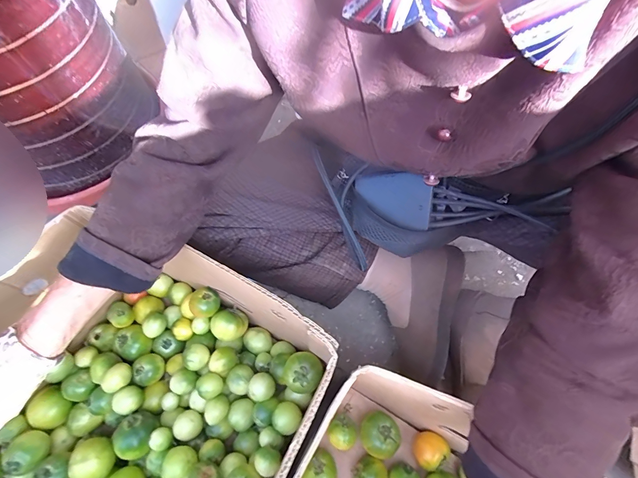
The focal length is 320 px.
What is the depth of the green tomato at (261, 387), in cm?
40.6
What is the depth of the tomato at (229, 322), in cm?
44.2
